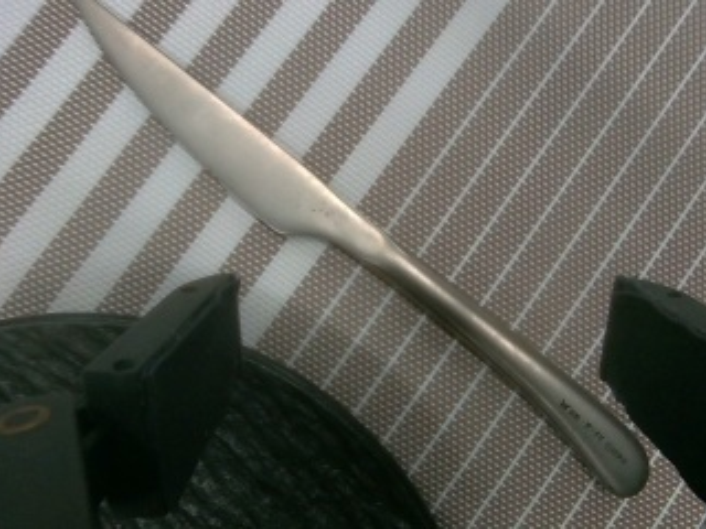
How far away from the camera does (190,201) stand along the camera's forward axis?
0.152m

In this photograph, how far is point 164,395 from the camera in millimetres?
69

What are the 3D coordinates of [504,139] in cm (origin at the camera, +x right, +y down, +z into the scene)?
(5.0, -4.1, 15.5)

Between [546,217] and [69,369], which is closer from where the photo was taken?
[69,369]

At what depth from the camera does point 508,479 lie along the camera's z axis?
0.504 feet

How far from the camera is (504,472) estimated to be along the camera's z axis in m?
0.153

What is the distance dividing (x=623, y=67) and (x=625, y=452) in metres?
0.127

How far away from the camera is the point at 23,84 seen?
5.97 inches

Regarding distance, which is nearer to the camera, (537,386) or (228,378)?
(228,378)

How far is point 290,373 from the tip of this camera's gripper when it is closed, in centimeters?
4.2

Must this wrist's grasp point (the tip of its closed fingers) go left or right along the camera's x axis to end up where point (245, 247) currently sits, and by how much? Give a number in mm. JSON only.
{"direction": "left", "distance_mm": 48}

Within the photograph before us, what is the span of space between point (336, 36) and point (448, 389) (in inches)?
4.70

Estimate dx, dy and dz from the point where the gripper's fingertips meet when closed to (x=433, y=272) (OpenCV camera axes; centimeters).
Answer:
(1.1, -0.4, 4.0)

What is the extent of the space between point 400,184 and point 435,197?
1.2 cm

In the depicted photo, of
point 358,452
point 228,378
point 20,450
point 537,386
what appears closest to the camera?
point 20,450

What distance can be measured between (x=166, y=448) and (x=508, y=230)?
12.1 centimetres

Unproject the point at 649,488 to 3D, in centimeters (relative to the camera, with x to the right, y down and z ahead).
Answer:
(10.0, 7.6, 15.6)

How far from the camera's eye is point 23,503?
0.162 feet

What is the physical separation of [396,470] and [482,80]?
0.123 m

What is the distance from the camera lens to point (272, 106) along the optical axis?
15.3 cm

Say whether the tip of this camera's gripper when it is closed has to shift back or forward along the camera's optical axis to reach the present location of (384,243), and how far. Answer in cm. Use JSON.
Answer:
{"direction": "forward", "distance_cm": 4.0}

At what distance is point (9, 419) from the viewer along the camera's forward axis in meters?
0.063

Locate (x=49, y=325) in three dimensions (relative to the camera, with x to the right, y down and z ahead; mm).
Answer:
(-78, 16, 128)

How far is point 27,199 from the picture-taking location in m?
0.151

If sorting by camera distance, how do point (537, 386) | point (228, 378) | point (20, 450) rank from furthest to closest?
point (537, 386) > point (228, 378) > point (20, 450)

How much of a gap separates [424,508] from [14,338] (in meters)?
0.117

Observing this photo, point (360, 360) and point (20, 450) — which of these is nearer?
point (20, 450)
